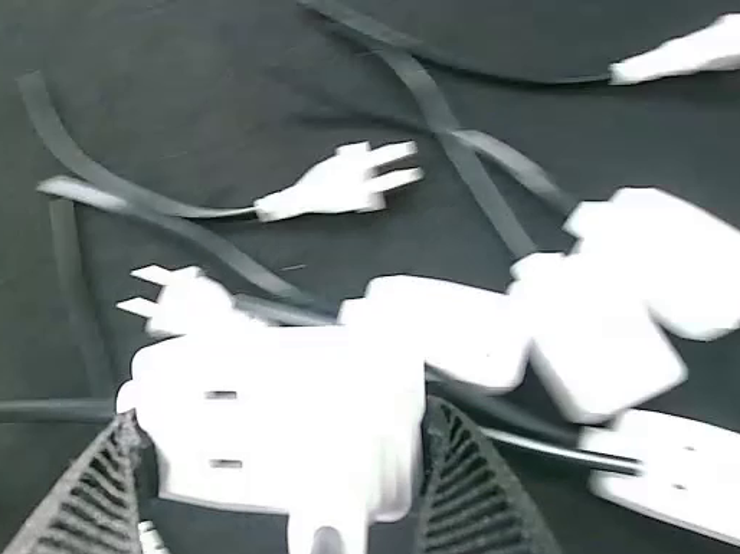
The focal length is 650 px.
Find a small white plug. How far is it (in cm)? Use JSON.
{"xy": [346, 183], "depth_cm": 23.5}
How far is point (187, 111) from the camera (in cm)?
27.0
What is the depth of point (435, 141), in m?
0.249
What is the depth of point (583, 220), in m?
0.224
